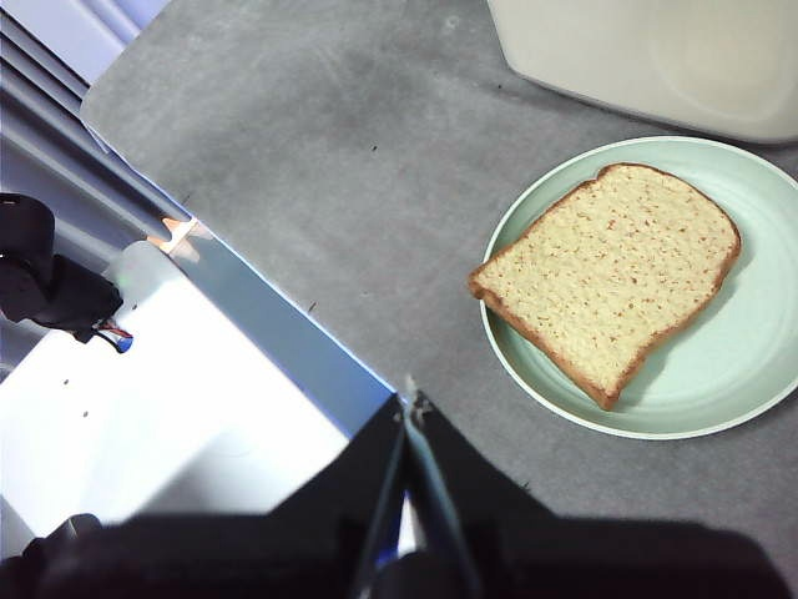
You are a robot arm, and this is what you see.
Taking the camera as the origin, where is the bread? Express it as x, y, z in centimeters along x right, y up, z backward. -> (13.4, 2.6, -34.2)
